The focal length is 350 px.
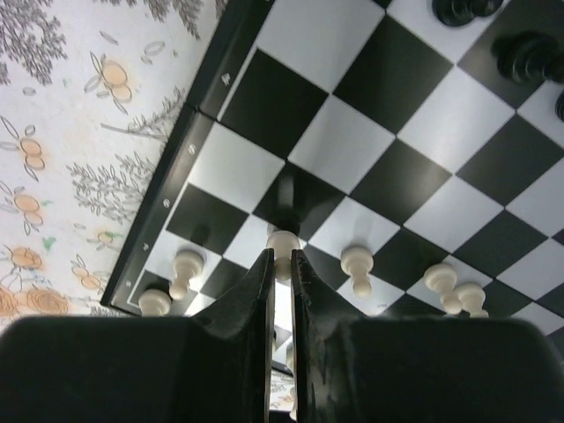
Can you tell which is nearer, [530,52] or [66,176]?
[530,52]

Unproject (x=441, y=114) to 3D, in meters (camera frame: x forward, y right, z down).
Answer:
(0.131, 0.060, -0.039)

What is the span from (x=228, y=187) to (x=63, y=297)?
157 millimetres

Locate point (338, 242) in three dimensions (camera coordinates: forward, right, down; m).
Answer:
(0.169, 0.026, 0.013)

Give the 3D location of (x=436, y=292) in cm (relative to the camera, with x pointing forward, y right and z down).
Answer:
(18.6, 8.2, 4.2)

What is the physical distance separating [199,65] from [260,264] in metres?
0.077

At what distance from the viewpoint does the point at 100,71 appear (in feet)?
0.472

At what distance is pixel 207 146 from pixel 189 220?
0.041m

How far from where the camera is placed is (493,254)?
169 millimetres

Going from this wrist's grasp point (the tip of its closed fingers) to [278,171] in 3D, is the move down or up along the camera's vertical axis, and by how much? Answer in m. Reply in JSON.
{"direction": "up", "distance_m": 0.038}

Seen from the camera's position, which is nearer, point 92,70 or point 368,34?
point 368,34

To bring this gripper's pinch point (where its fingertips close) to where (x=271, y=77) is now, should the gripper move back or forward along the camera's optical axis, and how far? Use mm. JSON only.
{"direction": "back", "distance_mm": 23}

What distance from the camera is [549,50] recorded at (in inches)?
4.28

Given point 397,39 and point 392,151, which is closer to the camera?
point 397,39

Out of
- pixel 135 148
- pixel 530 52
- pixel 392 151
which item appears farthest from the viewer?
pixel 135 148

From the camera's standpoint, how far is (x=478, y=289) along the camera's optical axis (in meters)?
0.178

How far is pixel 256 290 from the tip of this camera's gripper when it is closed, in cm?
5.1

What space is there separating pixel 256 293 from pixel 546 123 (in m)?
0.128

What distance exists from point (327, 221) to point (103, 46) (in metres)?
0.120

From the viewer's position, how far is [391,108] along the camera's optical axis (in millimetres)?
131

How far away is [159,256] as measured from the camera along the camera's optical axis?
17.9 centimetres

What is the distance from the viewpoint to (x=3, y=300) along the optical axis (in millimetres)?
231

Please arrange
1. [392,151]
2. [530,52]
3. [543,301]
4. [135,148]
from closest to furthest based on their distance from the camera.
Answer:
[530,52]
[392,151]
[135,148]
[543,301]

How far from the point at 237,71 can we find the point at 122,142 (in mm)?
71

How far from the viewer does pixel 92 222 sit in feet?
0.622

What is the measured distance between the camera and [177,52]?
13.8 centimetres

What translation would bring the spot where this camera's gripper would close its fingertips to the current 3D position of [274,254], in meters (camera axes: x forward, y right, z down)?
(0.004, -0.003, -0.002)
